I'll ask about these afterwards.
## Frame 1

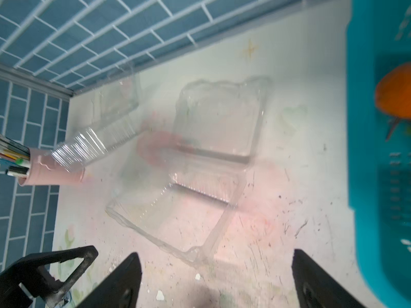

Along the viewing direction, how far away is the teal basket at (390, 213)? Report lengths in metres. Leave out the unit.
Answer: 0.189
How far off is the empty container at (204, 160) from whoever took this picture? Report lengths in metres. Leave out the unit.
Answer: 0.331
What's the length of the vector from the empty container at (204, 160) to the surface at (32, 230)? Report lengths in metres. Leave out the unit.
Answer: 0.657
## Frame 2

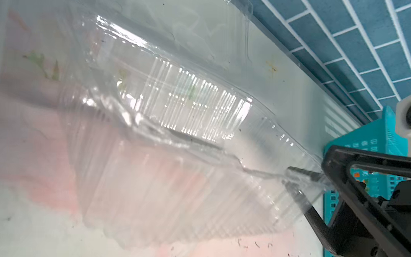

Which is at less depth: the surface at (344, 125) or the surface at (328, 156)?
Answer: surface at (328, 156)
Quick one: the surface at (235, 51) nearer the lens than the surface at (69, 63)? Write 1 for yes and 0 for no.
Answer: 0
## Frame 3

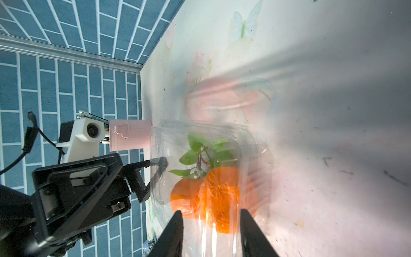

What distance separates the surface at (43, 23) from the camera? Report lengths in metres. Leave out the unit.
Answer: 0.367
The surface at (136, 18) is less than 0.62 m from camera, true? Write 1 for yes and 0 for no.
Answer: 1
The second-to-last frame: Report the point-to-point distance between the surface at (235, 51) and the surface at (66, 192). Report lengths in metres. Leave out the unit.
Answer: 0.207
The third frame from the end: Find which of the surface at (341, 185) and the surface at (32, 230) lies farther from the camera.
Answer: surface at (32, 230)
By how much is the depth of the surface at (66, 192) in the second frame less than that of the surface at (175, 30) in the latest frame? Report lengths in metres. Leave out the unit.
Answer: 0.139
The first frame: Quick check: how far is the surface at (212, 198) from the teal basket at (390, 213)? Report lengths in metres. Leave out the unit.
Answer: 0.233
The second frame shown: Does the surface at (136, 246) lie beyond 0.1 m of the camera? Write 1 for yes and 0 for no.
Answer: 1
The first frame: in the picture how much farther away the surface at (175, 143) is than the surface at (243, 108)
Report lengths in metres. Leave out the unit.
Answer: 0.067
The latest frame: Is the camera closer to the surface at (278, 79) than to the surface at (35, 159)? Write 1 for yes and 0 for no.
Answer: 1
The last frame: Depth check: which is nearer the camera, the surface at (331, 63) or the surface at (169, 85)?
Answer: surface at (331, 63)
